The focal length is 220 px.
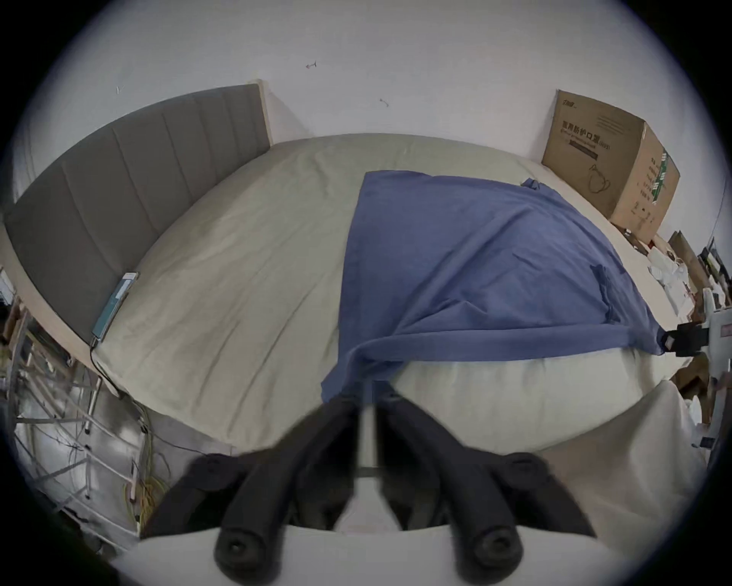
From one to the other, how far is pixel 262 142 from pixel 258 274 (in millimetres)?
921

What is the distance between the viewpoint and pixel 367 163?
52.1 centimetres

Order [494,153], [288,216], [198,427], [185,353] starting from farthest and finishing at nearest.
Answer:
[494,153]
[288,216]
[185,353]
[198,427]

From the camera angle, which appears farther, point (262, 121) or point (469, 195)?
point (262, 121)

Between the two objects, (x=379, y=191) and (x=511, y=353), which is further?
(x=379, y=191)

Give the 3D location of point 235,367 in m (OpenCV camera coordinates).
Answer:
(-0.130, 0.073, 0.183)

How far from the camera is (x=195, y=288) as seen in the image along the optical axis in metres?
0.250

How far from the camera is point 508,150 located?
0.838m

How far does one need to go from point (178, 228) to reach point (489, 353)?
64.0 cm

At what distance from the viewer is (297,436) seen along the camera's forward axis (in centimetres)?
6.4

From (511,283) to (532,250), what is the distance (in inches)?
4.36

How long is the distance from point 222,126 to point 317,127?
1.649 feet

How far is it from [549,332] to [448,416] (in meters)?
0.128

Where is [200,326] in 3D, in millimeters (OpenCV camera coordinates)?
(-202, 39, 212)

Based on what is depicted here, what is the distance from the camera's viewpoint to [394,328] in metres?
0.205

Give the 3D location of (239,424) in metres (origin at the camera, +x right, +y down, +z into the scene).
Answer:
(-0.112, 0.115, 0.148)

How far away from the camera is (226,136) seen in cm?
53.6

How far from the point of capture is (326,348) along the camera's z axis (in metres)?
0.197

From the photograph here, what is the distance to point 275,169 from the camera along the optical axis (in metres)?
0.541

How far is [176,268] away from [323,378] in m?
0.334

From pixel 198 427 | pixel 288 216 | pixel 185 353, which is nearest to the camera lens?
pixel 198 427

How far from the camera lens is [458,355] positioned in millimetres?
166

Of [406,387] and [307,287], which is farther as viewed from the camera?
[307,287]
